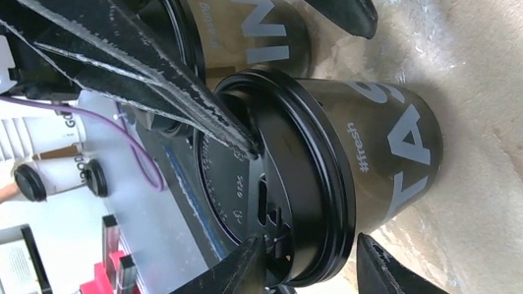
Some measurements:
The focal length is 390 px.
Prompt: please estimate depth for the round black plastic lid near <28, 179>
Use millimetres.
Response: 836 millimetres

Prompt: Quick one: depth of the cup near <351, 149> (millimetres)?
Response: 139 millimetres

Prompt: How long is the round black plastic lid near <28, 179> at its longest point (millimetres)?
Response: 85 millimetres

